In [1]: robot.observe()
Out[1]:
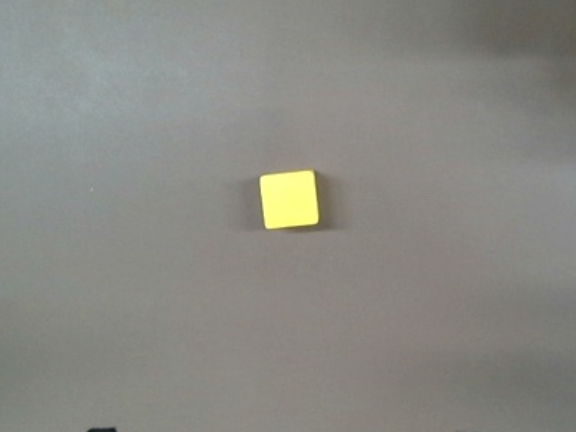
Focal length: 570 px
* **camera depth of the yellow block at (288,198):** 52.5 cm
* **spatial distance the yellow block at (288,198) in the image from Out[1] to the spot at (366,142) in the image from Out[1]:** 10.2 cm
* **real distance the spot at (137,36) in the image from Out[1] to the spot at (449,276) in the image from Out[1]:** 38.9 cm
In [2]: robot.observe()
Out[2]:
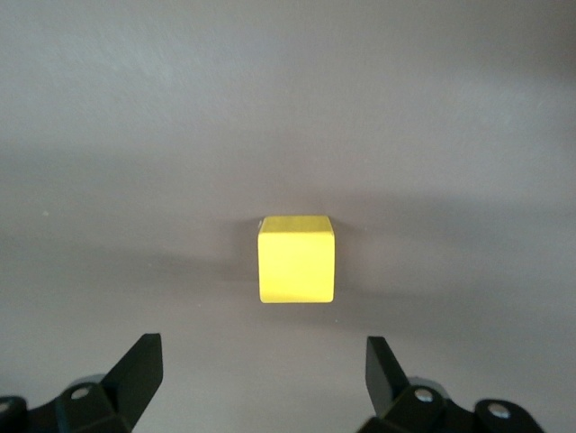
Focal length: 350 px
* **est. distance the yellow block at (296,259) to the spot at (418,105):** 14.0 cm
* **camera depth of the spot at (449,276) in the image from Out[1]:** 56.8 cm
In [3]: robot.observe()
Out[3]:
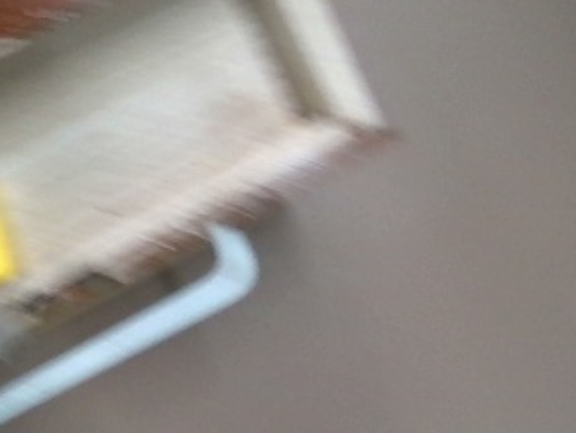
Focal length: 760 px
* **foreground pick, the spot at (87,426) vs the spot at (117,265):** the spot at (117,265)
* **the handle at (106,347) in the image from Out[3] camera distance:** 35.9 cm
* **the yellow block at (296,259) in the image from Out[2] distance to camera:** 22.6 cm
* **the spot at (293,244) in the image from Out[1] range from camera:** 58.0 cm
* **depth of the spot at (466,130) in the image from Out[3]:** 55.9 cm
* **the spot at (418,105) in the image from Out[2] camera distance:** 24.7 cm
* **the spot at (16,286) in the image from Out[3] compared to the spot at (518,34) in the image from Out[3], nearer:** the spot at (16,286) in the image from Out[3]
